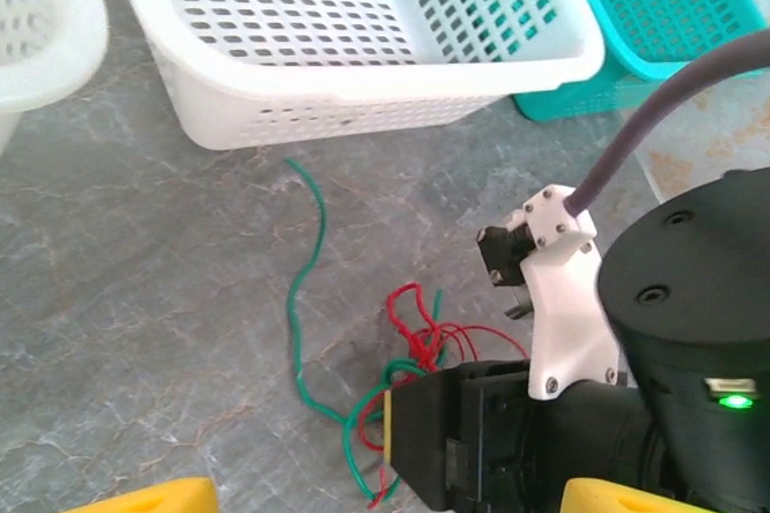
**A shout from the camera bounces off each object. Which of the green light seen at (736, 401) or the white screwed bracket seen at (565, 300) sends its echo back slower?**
the white screwed bracket

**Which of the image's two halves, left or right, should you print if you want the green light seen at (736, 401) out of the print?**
left

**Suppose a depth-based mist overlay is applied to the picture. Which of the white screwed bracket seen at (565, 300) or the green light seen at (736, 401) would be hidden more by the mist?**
the white screwed bracket

